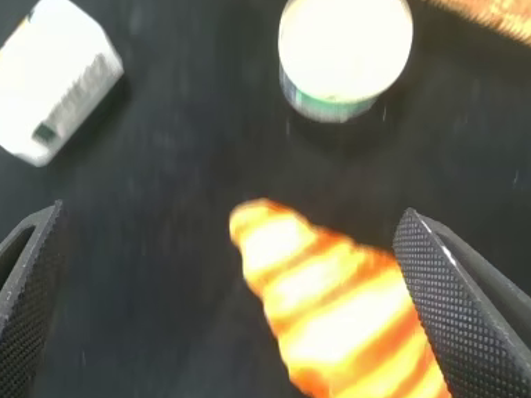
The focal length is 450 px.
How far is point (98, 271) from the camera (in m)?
0.267
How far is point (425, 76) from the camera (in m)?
0.258
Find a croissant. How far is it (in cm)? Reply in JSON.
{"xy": [327, 281], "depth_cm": 21.5}
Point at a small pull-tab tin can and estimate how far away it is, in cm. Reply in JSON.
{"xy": [345, 26], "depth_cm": 22.7}
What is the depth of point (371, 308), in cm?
21.0
